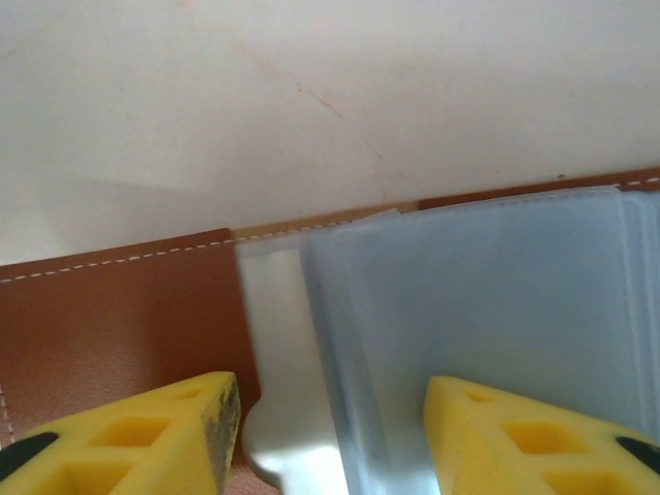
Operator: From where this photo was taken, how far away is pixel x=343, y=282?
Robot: It's about 9.2 cm away.
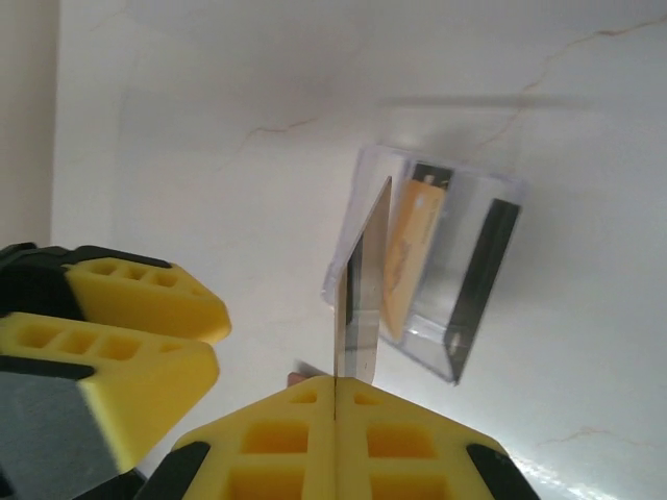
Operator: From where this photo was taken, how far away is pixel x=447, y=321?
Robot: It's about 26.5 cm away.
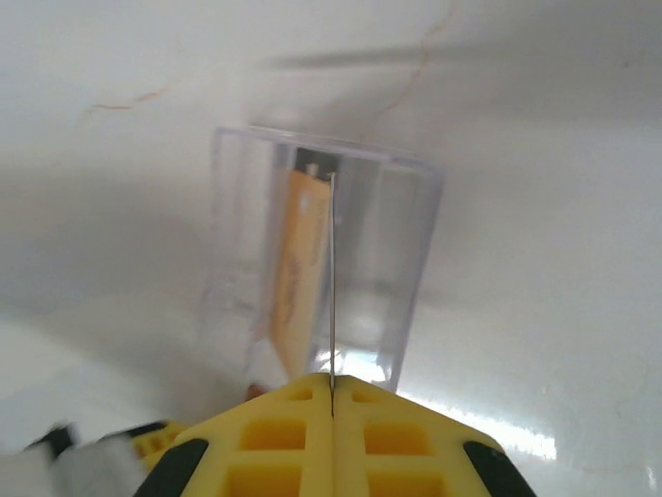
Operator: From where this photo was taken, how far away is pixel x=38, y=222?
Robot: It's about 30.6 cm away.
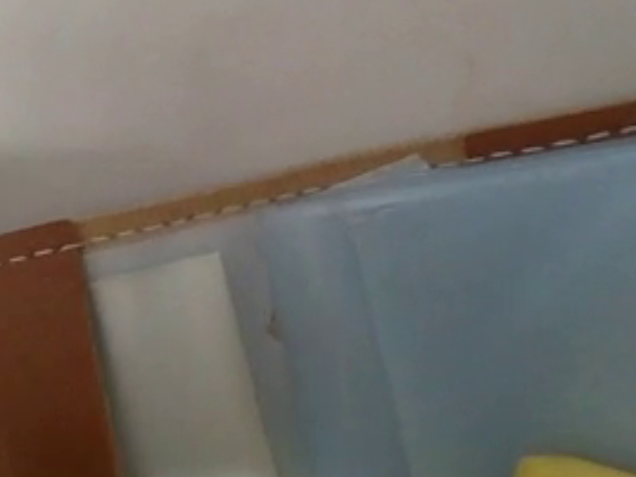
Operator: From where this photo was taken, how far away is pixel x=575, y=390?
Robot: It's about 10.0 cm away.
